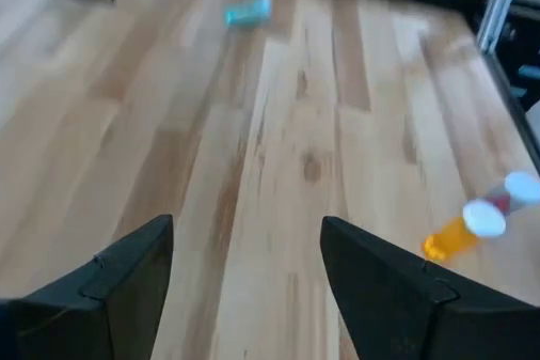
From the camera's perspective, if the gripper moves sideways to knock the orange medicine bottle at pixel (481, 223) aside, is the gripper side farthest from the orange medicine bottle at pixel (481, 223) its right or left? left
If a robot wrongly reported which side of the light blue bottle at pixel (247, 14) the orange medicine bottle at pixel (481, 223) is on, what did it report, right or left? left
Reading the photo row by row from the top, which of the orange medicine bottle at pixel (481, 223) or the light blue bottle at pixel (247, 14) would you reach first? the light blue bottle
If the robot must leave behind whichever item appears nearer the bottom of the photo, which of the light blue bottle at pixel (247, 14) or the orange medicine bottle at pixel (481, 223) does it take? the light blue bottle
